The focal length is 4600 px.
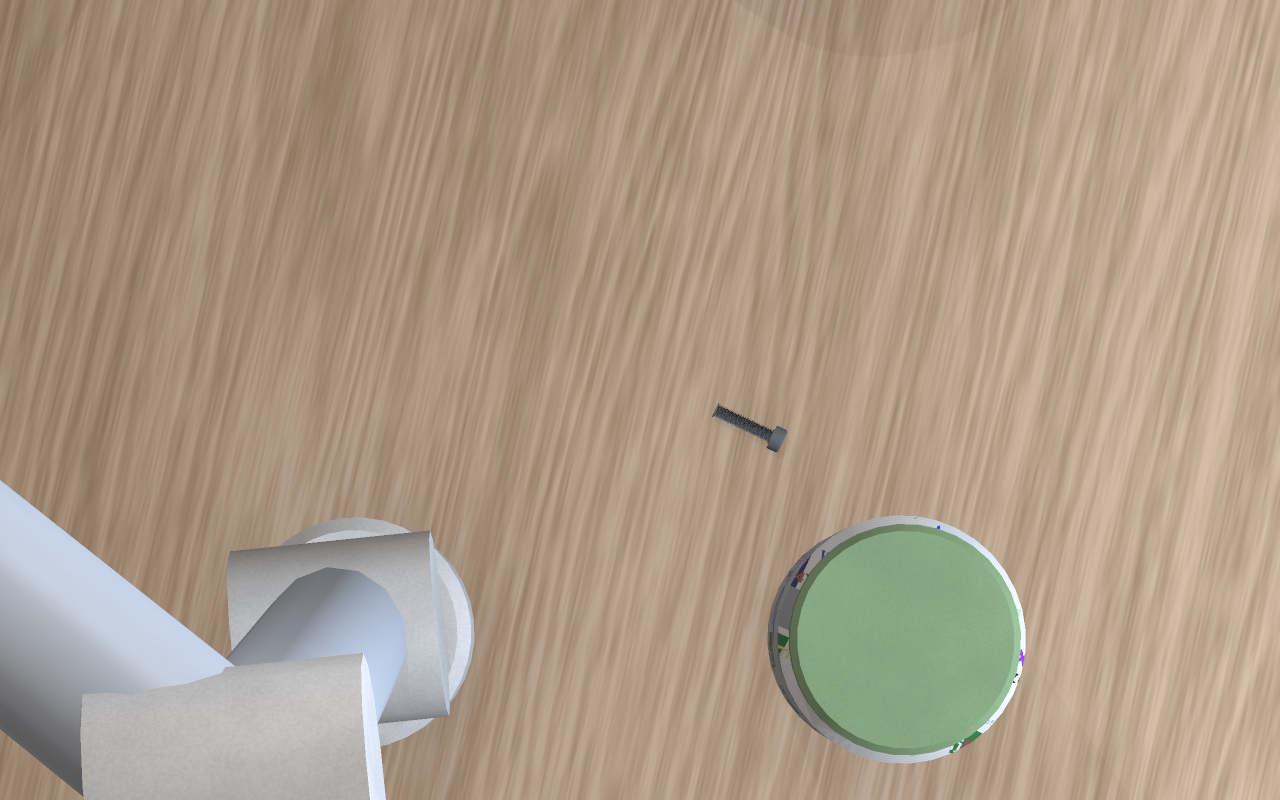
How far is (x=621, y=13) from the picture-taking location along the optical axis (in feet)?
4.727

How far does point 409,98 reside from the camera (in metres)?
1.440

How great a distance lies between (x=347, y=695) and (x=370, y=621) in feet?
0.870

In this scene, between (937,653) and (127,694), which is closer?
(127,694)

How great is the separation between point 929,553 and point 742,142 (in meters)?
0.202

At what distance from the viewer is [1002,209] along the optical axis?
1.438 m

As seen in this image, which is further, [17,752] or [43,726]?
[17,752]

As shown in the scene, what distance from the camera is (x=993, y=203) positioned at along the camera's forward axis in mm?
1438

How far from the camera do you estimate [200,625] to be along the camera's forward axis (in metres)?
1.432

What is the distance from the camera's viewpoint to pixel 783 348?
56.52 inches

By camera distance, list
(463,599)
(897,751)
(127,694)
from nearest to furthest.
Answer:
1. (127,694)
2. (897,751)
3. (463,599)

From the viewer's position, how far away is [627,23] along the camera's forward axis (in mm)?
1441

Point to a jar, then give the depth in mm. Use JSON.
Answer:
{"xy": [897, 639], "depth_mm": 1286}

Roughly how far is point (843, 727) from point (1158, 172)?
24.7 cm

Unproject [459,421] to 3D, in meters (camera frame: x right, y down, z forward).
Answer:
(-0.056, 0.007, 1.435)

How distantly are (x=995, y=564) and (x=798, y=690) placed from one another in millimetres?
66

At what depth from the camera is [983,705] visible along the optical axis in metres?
1.285

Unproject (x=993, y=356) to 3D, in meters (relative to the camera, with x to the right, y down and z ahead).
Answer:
(0.110, -0.014, 1.435)
